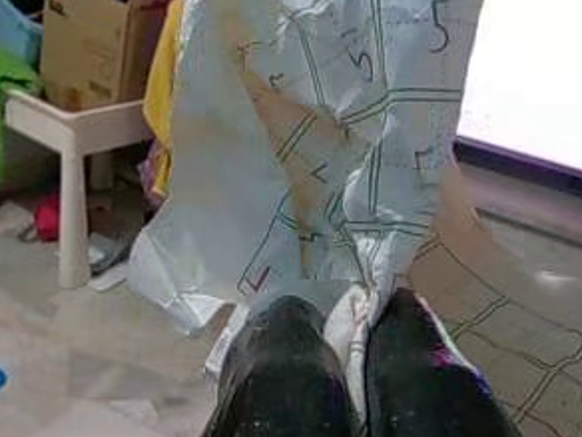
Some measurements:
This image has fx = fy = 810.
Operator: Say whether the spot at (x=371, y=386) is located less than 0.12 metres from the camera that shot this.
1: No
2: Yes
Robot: 2
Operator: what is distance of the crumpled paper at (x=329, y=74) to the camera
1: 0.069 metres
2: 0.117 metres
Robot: 2
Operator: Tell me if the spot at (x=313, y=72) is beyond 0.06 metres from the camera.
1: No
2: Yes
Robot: 2
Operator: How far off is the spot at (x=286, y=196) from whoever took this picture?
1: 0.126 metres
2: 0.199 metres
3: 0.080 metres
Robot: 1
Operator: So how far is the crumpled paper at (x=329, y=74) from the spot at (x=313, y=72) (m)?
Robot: 0.004 metres.
